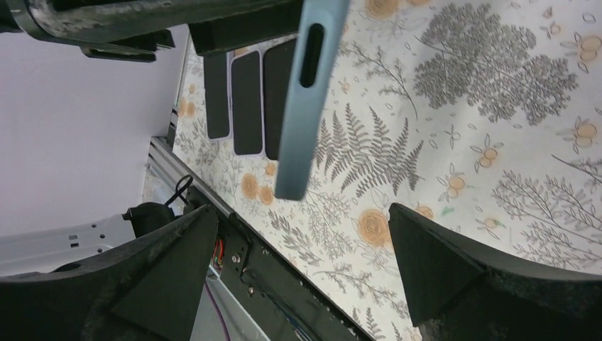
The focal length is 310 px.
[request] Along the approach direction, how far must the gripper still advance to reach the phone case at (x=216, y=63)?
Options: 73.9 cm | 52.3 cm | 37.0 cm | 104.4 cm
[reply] 37.0 cm
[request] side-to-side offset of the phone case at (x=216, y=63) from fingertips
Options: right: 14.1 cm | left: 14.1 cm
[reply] left: 14.1 cm
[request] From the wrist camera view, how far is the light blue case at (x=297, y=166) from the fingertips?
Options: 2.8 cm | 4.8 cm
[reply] 4.8 cm
